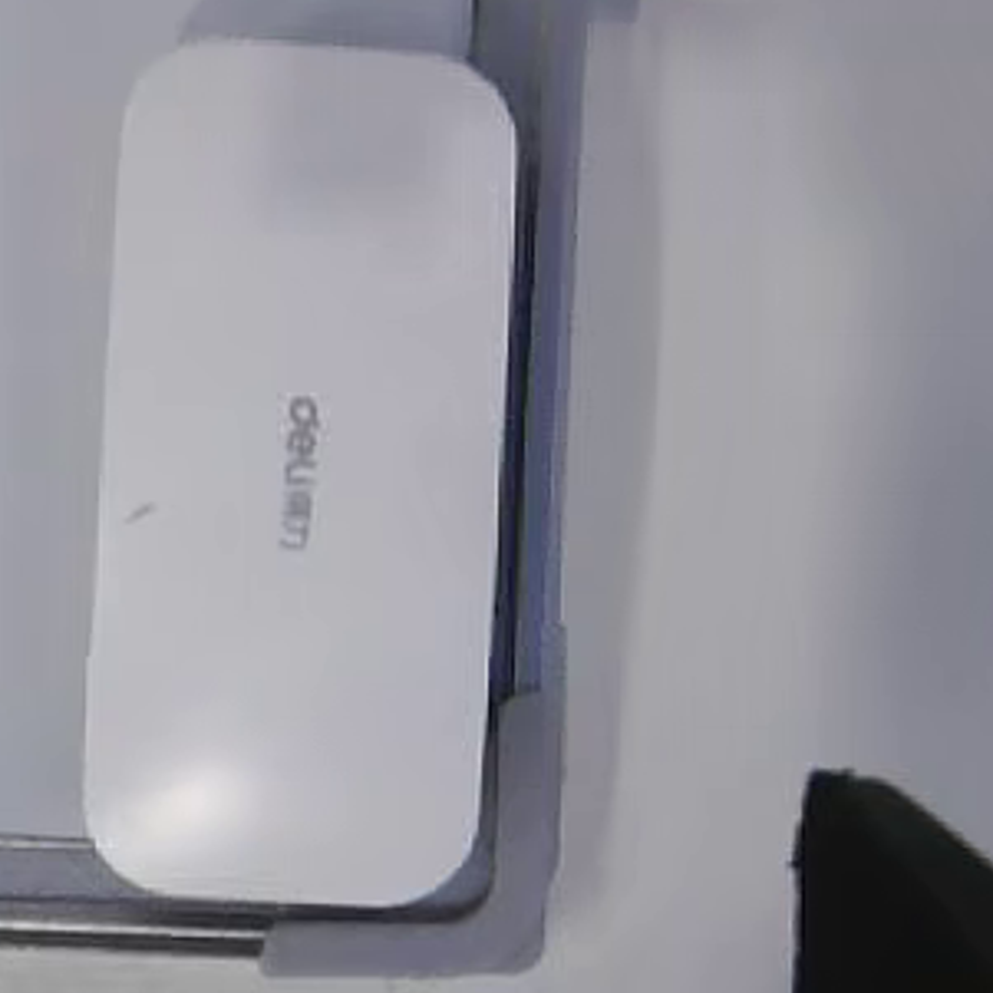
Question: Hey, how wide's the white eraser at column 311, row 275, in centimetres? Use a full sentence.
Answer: The breadth of the white eraser at column 311, row 275 is about 6.0 centimeters.

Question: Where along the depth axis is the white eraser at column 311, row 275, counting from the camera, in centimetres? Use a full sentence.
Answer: Looking through the camera, the white eraser at column 311, row 275 is about 24.8 centimeters away.

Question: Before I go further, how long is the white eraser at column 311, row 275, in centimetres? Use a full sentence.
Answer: Along its longest axis, the white eraser at column 311, row 275 measures 13.4 centimeters.

